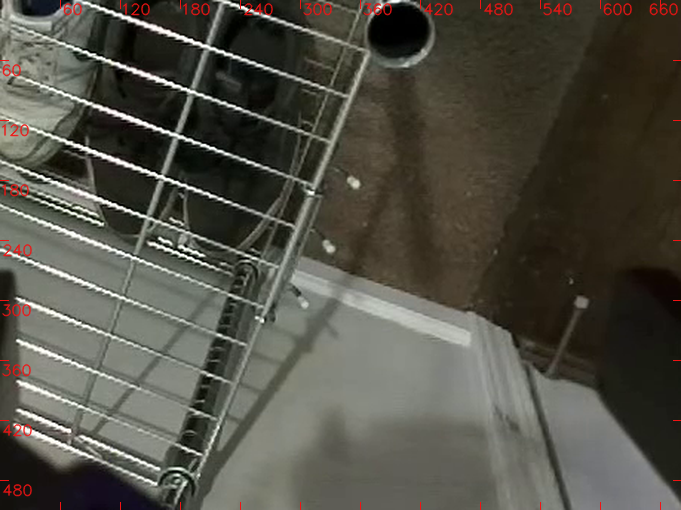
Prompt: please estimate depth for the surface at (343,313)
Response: 1.121 m.

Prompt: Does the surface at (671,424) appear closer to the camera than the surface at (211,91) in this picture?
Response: Yep.

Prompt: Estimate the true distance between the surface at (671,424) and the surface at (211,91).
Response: 0.736 m.

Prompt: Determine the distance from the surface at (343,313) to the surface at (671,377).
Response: 0.967 m.

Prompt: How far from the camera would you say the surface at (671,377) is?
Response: 0.156 m.

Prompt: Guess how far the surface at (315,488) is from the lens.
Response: 0.829 m.

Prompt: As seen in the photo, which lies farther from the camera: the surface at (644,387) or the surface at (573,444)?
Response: The surface at (573,444).

